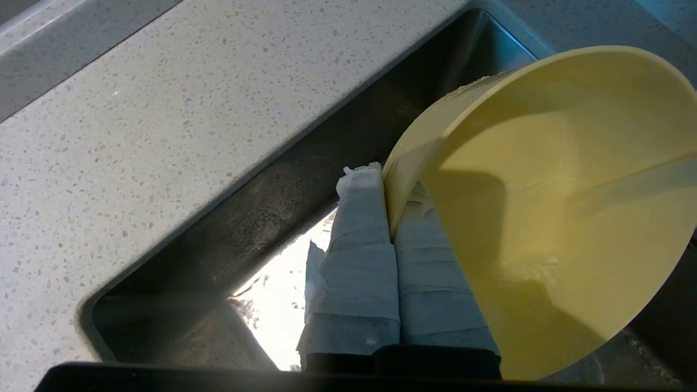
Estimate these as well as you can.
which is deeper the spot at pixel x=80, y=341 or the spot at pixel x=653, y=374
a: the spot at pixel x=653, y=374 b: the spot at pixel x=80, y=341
a
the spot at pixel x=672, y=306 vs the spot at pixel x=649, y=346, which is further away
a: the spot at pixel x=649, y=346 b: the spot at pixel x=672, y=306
a
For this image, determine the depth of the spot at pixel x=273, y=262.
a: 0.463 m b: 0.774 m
a
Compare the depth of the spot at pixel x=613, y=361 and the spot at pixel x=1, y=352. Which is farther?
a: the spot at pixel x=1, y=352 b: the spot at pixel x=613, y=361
b
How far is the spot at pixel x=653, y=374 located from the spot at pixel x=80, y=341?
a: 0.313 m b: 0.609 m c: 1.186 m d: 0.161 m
b
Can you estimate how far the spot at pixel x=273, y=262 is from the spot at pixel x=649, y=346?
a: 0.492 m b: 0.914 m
a
